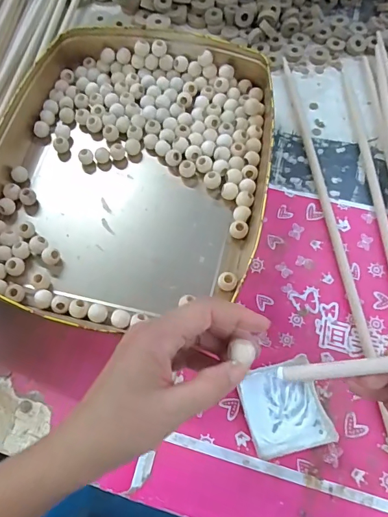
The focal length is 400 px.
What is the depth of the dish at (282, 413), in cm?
37.4
